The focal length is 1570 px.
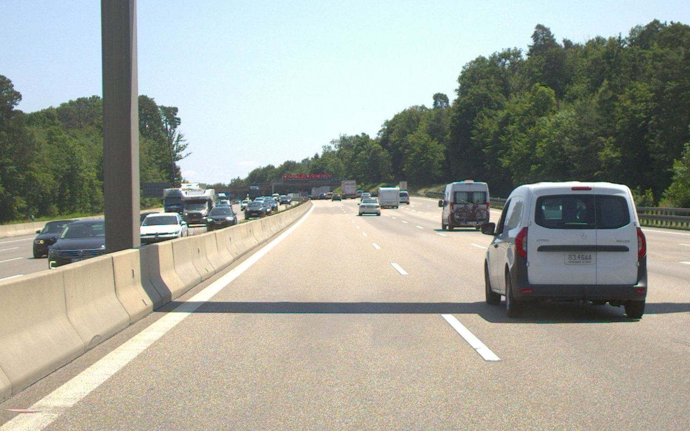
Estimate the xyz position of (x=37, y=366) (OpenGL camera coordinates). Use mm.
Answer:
(-2493, -1211, -12722)

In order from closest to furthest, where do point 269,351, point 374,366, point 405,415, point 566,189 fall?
point 405,415 → point 374,366 → point 269,351 → point 566,189

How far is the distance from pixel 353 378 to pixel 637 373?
254 cm

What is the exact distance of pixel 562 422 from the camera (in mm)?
10865

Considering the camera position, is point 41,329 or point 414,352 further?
point 414,352

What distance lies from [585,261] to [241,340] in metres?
4.62

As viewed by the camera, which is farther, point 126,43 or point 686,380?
point 126,43

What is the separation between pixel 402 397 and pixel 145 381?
227 centimetres

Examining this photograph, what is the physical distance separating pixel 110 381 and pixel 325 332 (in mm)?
5242

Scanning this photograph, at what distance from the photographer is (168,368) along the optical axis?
14000 mm

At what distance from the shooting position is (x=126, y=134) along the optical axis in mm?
24776

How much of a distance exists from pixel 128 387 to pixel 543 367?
3.94m

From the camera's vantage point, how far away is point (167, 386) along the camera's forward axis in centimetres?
1272

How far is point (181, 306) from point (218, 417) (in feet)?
36.0

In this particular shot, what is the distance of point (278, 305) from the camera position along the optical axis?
22231 mm

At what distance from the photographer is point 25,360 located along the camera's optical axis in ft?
41.3

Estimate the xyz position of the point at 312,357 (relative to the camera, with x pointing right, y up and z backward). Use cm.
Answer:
(-31, -137, -1517)

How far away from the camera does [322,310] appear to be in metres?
21.3

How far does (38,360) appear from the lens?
42.6 feet

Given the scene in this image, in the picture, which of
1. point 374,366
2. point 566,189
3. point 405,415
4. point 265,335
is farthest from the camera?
point 566,189

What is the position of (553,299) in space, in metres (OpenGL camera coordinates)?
(2.49, -1.00, -18.74)

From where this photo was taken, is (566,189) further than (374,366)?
Yes

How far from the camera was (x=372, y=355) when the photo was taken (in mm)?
15385
